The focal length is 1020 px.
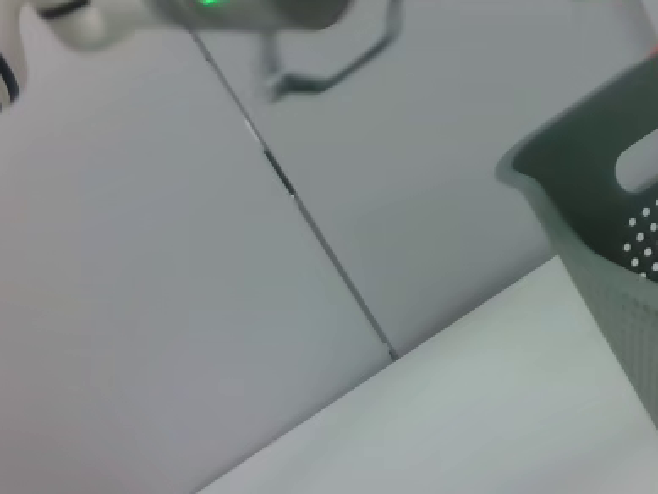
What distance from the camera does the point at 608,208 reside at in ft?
1.819

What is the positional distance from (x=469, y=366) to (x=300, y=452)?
0.152 m

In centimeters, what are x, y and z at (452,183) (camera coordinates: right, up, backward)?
(10.3, 5.3, -85.0)

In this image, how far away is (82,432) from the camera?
822mm

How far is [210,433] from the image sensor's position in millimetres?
846

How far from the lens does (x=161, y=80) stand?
778 mm

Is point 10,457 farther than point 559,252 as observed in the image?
Yes

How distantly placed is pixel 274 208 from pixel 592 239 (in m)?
0.324

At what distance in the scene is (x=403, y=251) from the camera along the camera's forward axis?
0.853 metres

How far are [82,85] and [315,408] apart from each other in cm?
31.8

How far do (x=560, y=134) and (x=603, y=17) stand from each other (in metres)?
0.353

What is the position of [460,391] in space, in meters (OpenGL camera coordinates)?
(0.097, -0.107, -0.750)

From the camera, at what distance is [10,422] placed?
2.651ft

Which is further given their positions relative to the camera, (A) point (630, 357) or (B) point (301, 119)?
(B) point (301, 119)

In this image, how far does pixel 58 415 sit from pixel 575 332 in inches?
15.78

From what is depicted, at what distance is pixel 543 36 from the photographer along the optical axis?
84.2 cm

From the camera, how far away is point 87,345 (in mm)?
807

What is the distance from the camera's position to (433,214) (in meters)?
0.852

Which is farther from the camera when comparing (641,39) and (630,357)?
(641,39)

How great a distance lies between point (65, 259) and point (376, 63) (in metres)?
0.282

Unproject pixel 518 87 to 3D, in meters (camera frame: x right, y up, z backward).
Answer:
(0.158, 0.134, -0.846)
